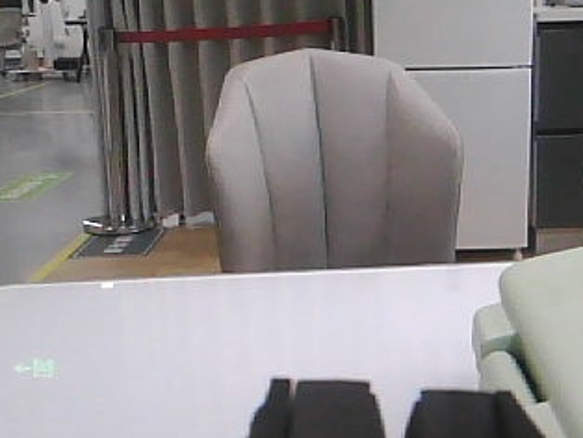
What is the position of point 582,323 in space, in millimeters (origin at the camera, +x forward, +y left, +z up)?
(468, -153, -56)

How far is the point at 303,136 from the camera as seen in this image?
176.6cm

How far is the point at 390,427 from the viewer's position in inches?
23.25

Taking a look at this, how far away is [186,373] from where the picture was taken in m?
0.703

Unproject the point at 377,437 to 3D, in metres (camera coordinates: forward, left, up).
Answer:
(0.101, -0.010, -0.024)

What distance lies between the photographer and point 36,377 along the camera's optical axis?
717 mm

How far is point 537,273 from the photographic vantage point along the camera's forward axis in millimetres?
543

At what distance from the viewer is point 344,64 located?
179.7 cm

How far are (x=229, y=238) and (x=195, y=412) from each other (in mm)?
1033

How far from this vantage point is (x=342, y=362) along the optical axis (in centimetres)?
70.0

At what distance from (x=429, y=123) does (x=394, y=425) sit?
118.4cm

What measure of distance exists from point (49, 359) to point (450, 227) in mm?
1097

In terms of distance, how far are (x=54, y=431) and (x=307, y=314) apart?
0.252 metres

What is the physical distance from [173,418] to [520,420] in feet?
1.807

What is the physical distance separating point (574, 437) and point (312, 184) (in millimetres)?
1407

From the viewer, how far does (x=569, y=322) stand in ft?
1.556

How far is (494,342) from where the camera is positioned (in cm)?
50.4

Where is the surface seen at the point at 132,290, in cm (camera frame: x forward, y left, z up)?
(89.8, 15.0, -6.9)
